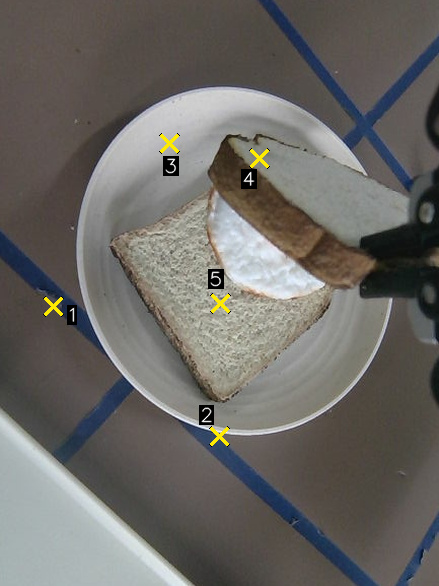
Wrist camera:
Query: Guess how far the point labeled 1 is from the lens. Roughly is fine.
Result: 25 cm.
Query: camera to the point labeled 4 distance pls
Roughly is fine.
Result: 17 cm.
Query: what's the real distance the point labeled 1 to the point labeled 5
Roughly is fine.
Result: 9 cm.
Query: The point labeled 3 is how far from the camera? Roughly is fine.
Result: 27 cm.
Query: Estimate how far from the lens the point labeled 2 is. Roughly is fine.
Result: 28 cm.
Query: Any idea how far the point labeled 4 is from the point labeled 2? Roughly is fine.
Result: 17 cm.
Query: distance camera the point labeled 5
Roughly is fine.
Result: 27 cm.
